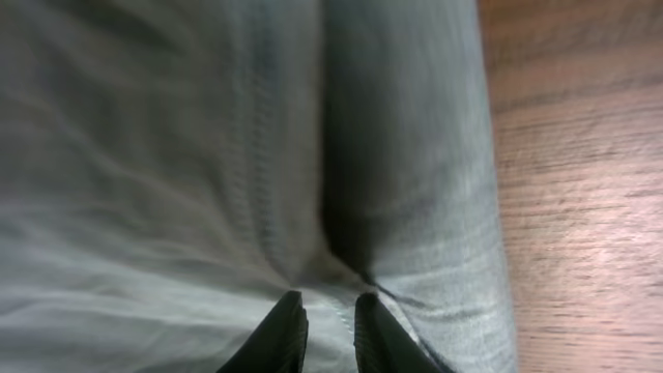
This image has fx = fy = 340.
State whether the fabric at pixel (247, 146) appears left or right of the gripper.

Left, I think.

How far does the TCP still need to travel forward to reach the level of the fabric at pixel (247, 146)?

2.0 cm forward.

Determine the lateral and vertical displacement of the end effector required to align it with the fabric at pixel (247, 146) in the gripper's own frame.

It's 2.3 cm left and 4.1 cm up in the gripper's frame.

